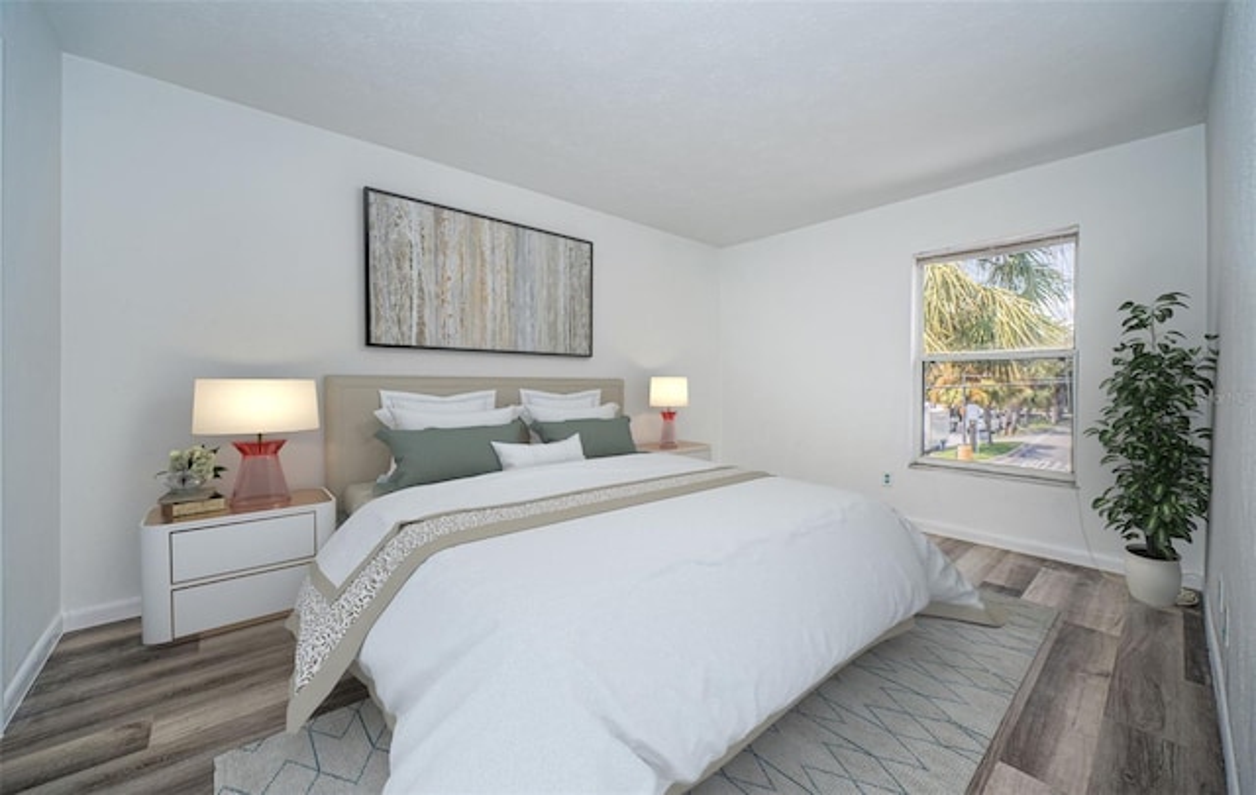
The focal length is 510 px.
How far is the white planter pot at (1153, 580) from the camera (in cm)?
261.3
